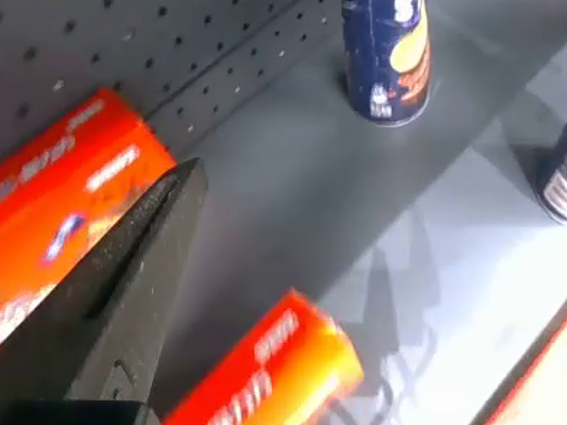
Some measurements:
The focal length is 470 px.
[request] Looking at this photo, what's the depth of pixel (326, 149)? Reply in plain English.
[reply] It's roughly 14.4 inches from the lens.
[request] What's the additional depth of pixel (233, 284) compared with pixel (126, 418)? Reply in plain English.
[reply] Around 10.3 inches deeper.
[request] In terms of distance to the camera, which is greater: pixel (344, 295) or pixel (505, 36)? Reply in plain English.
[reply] It would be pixel (505, 36).
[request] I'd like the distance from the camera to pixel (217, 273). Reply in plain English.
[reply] 13.3 inches, roughly.
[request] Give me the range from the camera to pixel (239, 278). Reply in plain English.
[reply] I'd say 13.1 inches.
